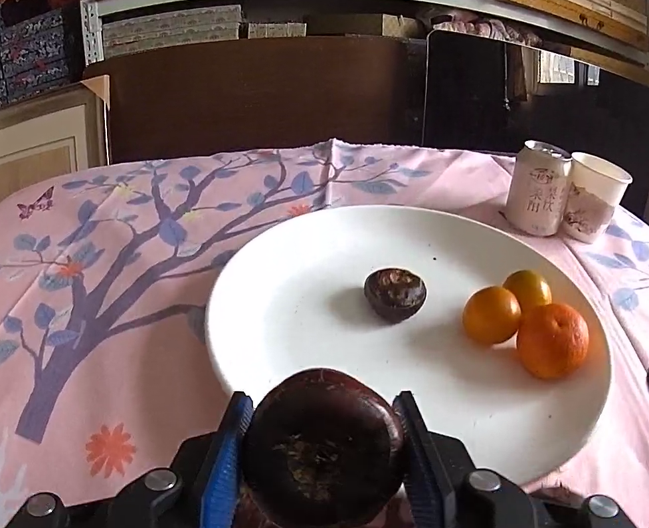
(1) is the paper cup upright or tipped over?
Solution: standing upright
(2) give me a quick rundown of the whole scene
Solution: A gripper is holding a dark, round, shiny object in front of a big white plate. On the plate are three orange fruits grouped on the right and a small dark round piece near the middle. The plate sits on a pink cloth with a tree print, with a can and a paper cup at the back right.
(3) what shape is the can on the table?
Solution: The can is a cylinder.
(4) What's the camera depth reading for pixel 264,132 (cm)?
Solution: 106.9cm
